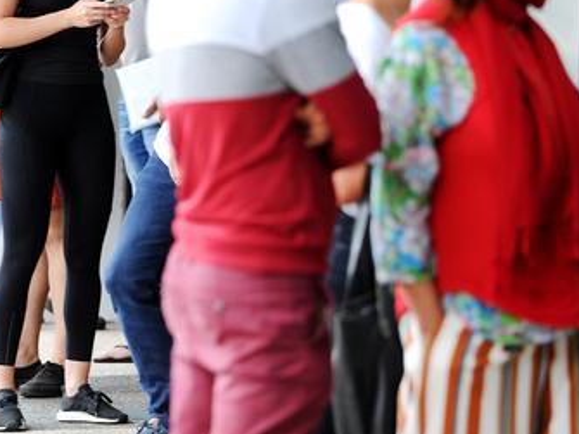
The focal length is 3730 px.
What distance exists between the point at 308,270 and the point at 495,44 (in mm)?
548

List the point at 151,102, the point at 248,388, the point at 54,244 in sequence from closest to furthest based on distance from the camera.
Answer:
the point at 248,388 < the point at 151,102 < the point at 54,244

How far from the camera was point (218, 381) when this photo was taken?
22.5 ft

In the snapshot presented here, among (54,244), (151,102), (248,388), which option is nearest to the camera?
(248,388)

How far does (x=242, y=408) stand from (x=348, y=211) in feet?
7.28

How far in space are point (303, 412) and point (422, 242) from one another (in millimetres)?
393

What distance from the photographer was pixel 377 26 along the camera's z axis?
7671 millimetres

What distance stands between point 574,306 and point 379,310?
0.37 metres

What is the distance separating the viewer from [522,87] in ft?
22.7

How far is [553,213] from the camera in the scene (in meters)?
6.96

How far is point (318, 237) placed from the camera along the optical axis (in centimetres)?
685

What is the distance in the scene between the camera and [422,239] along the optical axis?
22.8 ft

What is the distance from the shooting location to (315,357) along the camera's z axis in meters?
6.87

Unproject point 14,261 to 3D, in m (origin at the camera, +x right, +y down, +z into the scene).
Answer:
(-0.94, 0.15, 12.70)

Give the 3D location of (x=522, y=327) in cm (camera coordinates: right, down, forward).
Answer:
(43, 21, 694)

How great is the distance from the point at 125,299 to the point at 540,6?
4507 mm

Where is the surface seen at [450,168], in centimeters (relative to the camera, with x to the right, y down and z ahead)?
(30, -9, 691)

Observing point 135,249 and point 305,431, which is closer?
point 305,431

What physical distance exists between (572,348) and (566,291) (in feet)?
0.58

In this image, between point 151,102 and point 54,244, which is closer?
point 151,102

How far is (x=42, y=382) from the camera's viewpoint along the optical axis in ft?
47.2

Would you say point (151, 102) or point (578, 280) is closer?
point (578, 280)

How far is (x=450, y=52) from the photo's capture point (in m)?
6.86
